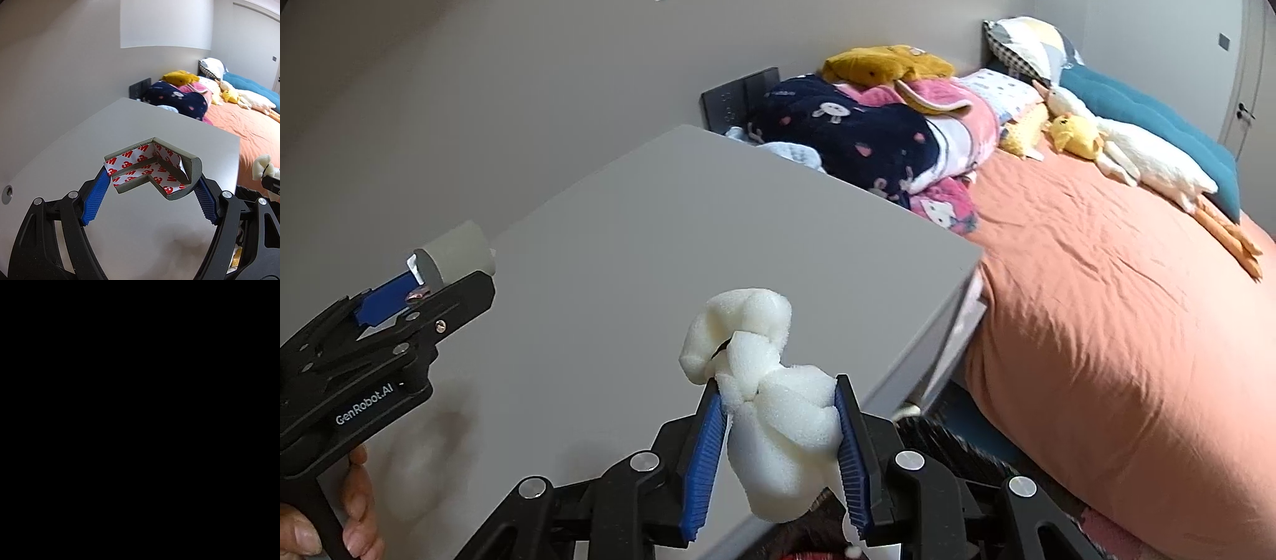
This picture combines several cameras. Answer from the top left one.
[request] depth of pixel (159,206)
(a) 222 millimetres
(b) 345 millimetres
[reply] a
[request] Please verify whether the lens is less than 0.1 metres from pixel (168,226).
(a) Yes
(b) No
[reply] b
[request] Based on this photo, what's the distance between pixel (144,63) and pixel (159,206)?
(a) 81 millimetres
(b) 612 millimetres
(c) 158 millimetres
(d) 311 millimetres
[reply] b
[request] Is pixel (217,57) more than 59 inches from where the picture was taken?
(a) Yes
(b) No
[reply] a
